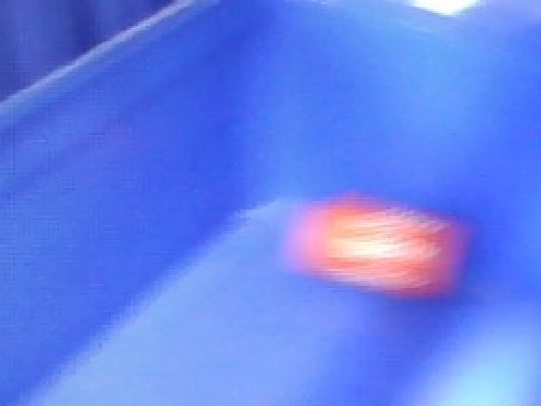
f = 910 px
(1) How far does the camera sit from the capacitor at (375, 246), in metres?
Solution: 0.539 metres
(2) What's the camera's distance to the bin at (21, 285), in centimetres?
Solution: 44.8 centimetres
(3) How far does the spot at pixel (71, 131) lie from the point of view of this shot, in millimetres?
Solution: 437 millimetres
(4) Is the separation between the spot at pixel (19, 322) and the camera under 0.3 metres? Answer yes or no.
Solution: no
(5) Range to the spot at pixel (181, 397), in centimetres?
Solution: 49.2 centimetres
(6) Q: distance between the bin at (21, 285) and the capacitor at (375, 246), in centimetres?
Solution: 20.0 centimetres
